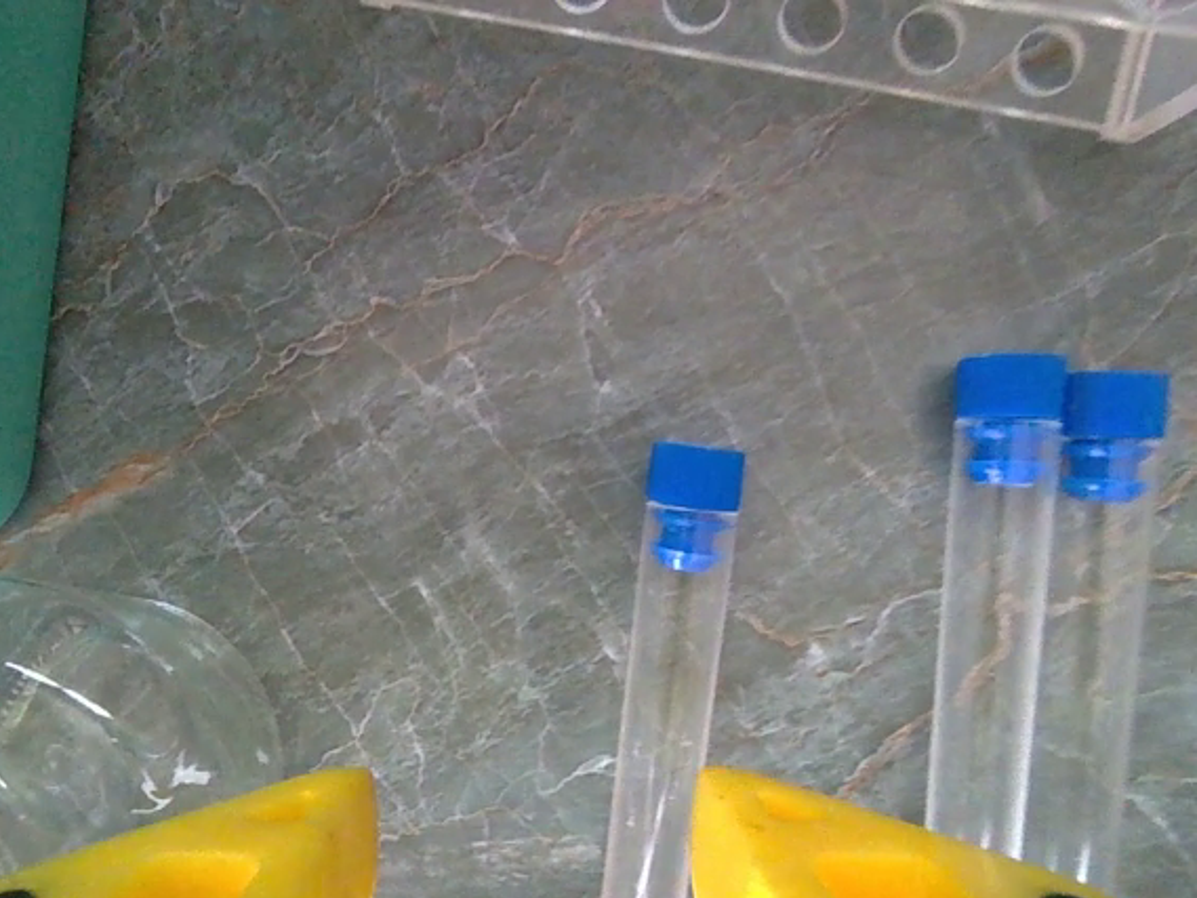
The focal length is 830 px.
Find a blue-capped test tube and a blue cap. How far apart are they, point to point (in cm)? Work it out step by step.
Blue-capped test tube: pixel (695, 484), depth ≈ 13.3 cm
Blue cap: pixel (998, 388), depth ≈ 12.9 cm
Difference across the image ≈ 5.0 cm
Depth difference = 13.3 - 12.9 = 0.4 cm
Distance = √(difference across the image² + depth difference²) = √(5.0² + 0.4²) = 5.0 cm
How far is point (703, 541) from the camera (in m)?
0.13
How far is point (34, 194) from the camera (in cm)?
13.6
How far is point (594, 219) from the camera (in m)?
0.14
